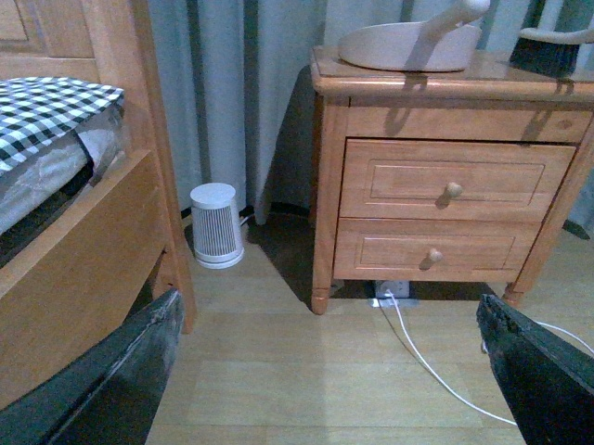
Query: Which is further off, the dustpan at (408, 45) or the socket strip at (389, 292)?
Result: The socket strip
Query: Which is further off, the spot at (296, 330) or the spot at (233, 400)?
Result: The spot at (296, 330)
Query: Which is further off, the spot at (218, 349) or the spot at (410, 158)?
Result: The spot at (218, 349)
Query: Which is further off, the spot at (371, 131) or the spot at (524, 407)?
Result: The spot at (371, 131)
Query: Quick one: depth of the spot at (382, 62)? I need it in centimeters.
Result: Roughly 58.3 centimeters
